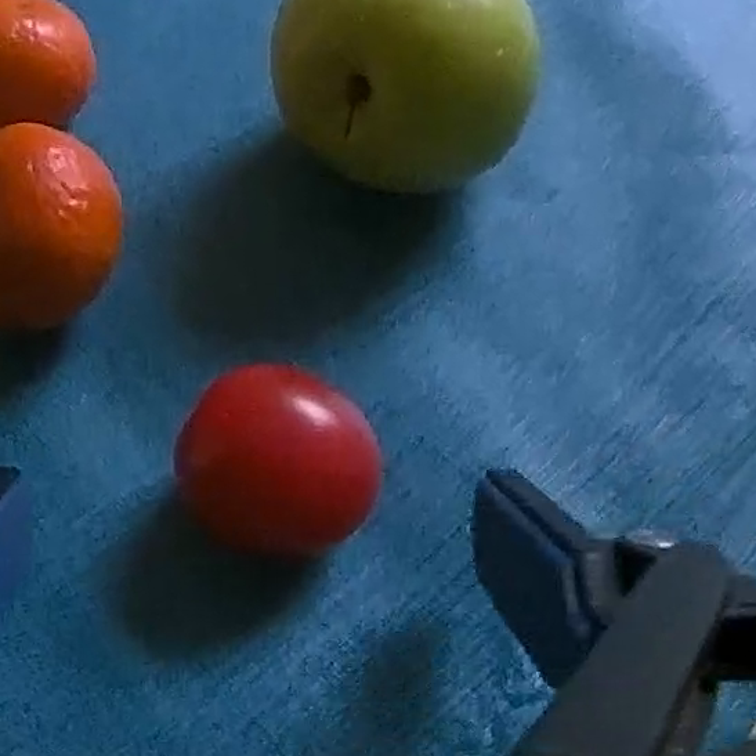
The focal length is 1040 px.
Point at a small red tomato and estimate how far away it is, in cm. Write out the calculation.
Position in the image: (274, 458)
Edge pixels: (189, 414), (367, 516)
Span in the image = √((367 − 189)² + (516 − 414)²) = 205 px
Physical span ≈ 3.3 cm
Distance = focal length × physical span ÷ span in the image = 1040 × 3.3 ÷ 205 = 16.7 cm
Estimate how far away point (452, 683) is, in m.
0.155
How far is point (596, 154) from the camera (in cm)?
22.2
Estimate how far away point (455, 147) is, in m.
0.193
